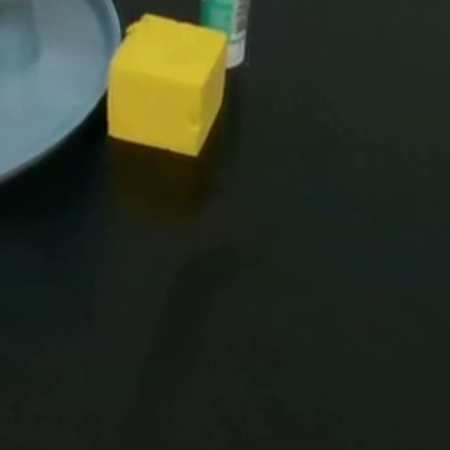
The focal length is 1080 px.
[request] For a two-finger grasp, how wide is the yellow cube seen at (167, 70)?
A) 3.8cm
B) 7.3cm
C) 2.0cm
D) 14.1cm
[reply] A) 3.8cm
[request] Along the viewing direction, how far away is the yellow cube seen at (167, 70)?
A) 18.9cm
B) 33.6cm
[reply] B) 33.6cm
